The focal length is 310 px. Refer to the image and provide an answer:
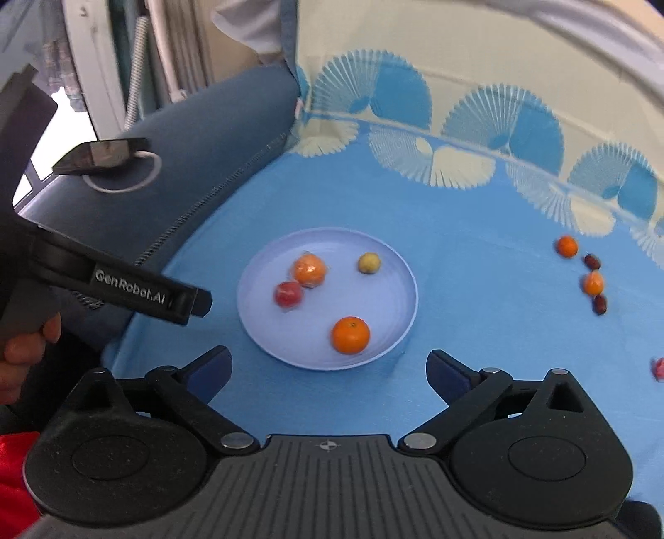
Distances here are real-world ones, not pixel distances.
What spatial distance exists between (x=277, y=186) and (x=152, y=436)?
509 mm

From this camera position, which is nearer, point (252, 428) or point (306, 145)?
point (252, 428)

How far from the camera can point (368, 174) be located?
54.4cm

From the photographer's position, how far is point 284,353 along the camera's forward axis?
0.307 m

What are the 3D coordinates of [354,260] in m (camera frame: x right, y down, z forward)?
(0.030, -0.023, 0.392)

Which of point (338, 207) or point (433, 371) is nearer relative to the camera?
point (433, 371)

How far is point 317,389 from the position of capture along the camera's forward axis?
0.287 meters

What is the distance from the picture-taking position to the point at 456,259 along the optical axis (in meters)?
0.398

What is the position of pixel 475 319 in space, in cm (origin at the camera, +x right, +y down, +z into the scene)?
(16.9, 4.8, 33.4)

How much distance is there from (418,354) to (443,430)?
25.9 centimetres

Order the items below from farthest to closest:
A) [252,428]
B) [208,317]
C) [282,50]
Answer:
[282,50] → [208,317] → [252,428]

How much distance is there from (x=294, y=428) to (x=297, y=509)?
24.8 cm

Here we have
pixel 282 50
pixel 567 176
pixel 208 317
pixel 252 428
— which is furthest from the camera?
pixel 282 50

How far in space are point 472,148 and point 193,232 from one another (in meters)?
0.561

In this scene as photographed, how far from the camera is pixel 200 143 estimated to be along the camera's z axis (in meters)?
0.408

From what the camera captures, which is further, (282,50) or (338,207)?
(282,50)

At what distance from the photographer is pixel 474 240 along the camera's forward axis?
16.64 inches

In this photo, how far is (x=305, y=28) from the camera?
52.9 cm

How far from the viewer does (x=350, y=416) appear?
0.881ft

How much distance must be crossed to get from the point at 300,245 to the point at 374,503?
0.374 meters

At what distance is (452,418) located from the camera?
0.212 ft

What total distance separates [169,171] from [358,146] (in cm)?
39.4

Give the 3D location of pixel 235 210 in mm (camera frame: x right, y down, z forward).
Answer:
(-149, -108, 464)
